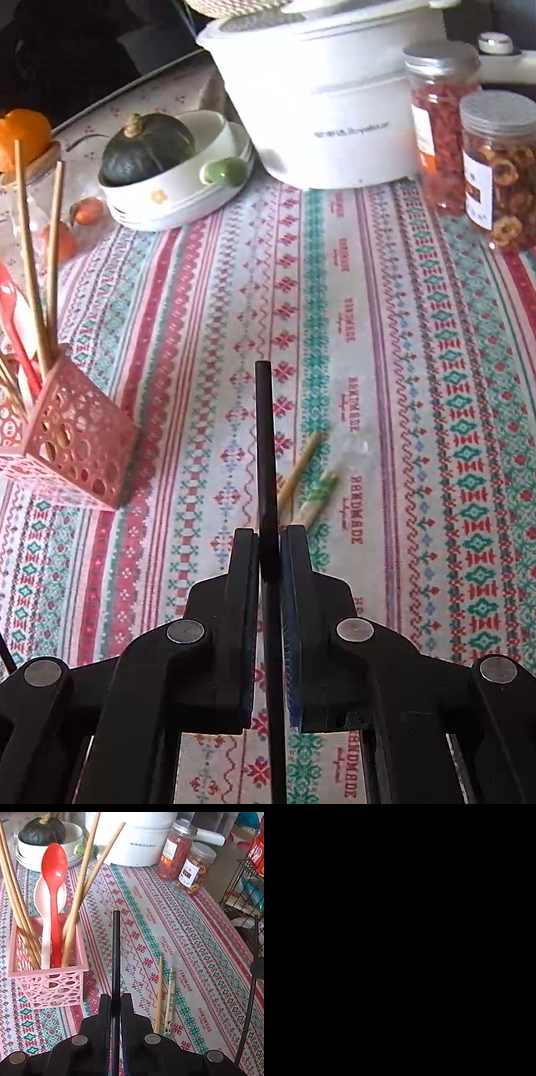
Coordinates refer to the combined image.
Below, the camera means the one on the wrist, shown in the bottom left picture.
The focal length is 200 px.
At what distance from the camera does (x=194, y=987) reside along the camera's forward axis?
31.5 centimetres

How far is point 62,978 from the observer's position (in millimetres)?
190

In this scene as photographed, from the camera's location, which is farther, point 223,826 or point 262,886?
point 223,826

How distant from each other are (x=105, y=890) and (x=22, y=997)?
271 millimetres

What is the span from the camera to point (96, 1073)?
2.53 inches

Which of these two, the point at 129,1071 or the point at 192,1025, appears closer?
the point at 129,1071

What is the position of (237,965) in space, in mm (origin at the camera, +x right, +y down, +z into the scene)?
(210, 42, 361)

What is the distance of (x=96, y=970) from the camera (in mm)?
296

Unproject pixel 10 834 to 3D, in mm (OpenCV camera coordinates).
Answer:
(-285, -267, 367)

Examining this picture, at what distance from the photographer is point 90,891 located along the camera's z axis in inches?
15.69

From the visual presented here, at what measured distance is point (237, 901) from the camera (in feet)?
1.906

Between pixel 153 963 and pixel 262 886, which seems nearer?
pixel 153 963

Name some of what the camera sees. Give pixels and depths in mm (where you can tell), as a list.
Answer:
- squash [44,831]: 343 mm
- red spoon [54,871]: 183 mm
- white cooker [139,831]: 389 mm
- wooden chopstick [158,989]: 296 mm
- pink perforated basket [53,986]: 203 mm
- black chopstick [115,956]

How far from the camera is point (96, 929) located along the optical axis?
34.4cm

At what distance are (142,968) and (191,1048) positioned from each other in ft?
0.472

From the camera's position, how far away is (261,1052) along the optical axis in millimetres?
253

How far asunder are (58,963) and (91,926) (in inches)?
5.18

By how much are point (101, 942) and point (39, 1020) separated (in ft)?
0.528
